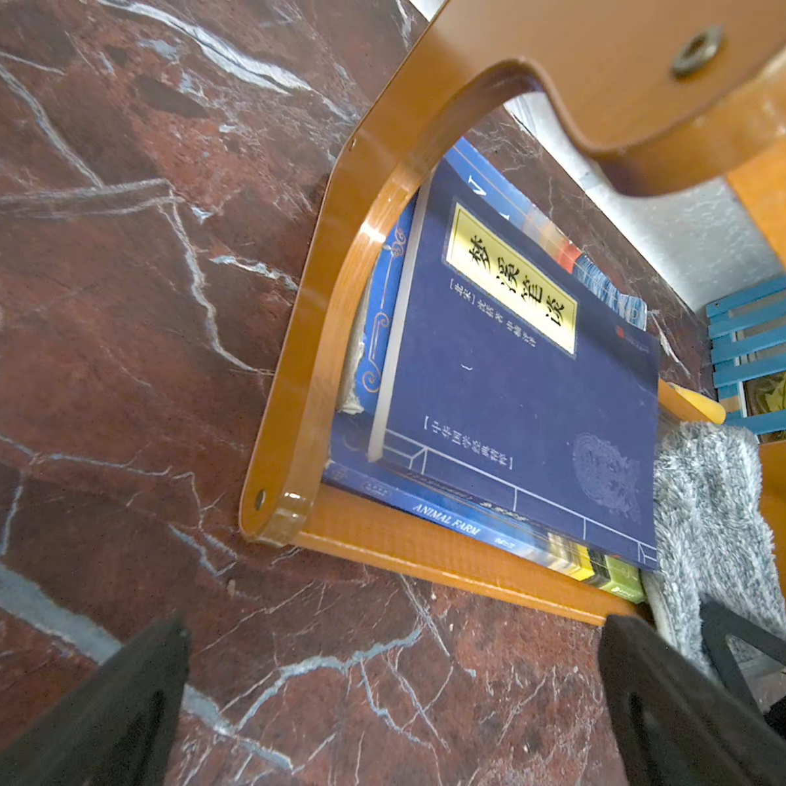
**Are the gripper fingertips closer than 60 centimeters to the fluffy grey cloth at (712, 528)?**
Yep

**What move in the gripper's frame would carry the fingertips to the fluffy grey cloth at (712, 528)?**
19.1 centimeters right, 9.9 centimeters down and 13.8 centimeters forward

